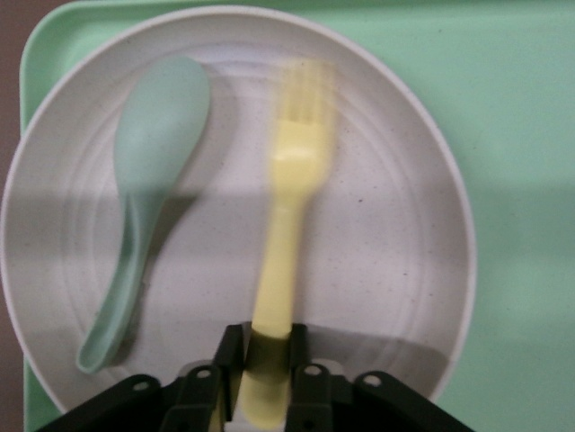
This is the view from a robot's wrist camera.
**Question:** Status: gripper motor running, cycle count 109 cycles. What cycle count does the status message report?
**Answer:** 109 cycles.

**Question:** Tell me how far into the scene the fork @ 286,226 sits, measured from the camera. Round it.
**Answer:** 14 cm

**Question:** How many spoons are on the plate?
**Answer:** There is one spoon on the plate.

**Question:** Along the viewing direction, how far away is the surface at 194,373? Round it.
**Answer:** 12 cm

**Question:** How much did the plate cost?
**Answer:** Can't tell from the photo.

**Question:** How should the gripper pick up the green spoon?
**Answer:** Gently, by its handle.

